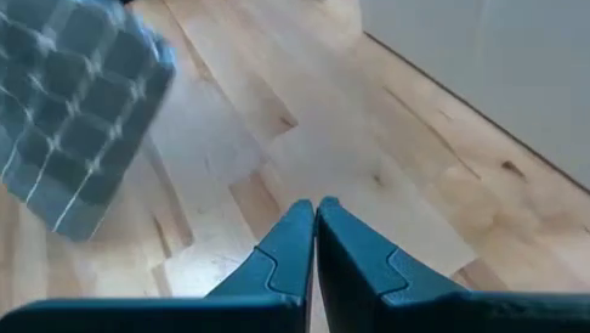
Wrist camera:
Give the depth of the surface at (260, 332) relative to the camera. 3.4 cm.
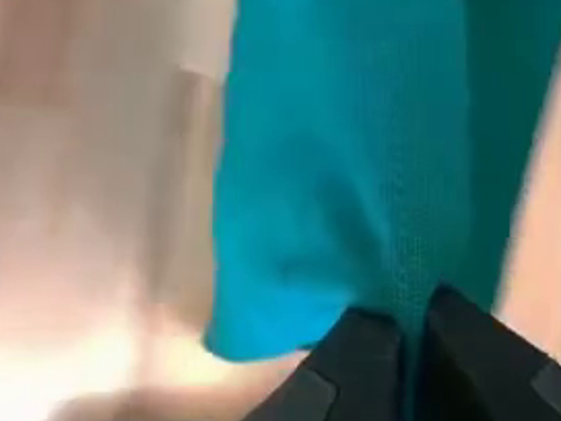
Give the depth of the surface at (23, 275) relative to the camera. 27.1 cm.
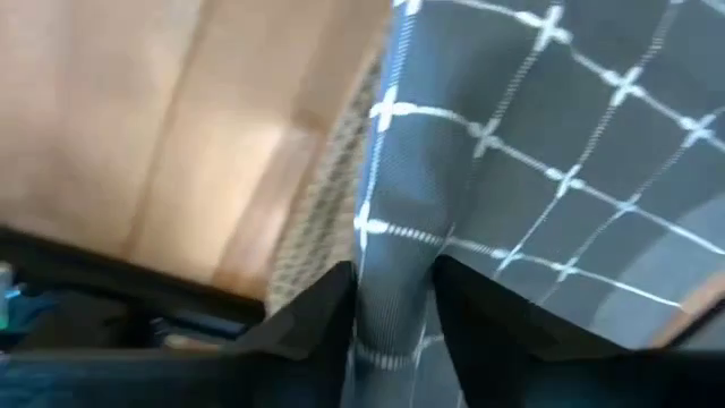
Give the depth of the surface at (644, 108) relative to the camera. 16.4 cm.
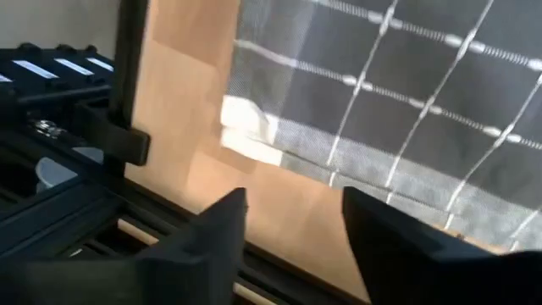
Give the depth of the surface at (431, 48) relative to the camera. 14.0 cm.
